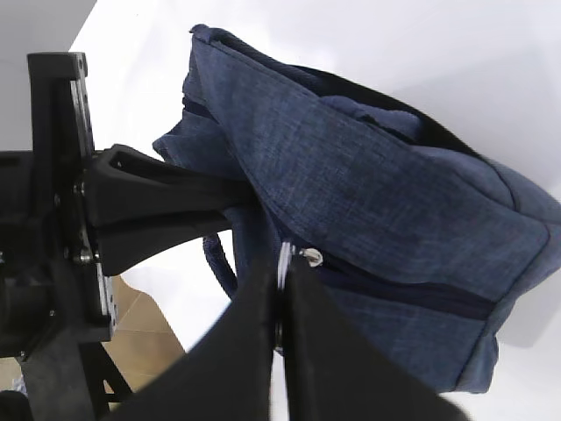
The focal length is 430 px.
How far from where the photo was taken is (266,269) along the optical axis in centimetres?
10.5

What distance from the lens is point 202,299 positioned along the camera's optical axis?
461 millimetres

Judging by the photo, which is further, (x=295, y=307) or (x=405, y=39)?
(x=405, y=39)

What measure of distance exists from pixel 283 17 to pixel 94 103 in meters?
0.334

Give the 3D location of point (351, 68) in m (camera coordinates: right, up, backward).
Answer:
(0.067, 0.120, -0.413)

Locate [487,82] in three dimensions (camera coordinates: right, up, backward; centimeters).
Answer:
(16.2, 8.8, -34.3)

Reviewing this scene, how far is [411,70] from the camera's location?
0.380m

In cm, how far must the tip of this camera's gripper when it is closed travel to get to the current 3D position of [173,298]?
39.4

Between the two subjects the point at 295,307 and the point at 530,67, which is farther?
the point at 530,67

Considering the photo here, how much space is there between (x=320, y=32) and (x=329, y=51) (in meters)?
0.027

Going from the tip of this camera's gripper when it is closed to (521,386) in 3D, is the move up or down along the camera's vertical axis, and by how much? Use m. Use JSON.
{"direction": "down", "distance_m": 0.105}

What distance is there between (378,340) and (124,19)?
619 millimetres

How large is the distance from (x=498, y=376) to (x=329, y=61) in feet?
1.004

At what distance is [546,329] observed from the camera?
0.292 metres

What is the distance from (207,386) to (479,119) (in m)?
0.336

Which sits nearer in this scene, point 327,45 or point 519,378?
point 519,378

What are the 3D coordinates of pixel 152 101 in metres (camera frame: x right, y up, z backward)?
(-0.171, 0.122, -0.567)

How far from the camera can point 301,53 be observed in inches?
17.66

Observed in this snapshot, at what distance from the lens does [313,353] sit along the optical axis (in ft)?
0.238

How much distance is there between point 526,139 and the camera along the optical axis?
321 millimetres

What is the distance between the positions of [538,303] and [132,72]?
1.800ft

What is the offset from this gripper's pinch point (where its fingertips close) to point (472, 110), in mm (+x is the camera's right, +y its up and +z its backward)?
(153, 93, -225)

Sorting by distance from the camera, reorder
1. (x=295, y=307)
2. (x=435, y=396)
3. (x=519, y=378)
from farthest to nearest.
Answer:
(x=519, y=378)
(x=295, y=307)
(x=435, y=396)

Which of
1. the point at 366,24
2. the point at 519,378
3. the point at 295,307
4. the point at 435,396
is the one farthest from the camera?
the point at 366,24

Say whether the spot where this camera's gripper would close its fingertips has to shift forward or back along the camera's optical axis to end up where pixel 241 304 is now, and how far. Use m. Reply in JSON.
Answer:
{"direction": "back", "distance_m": 0.032}

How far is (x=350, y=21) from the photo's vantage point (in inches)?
16.68

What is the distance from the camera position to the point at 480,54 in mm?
349
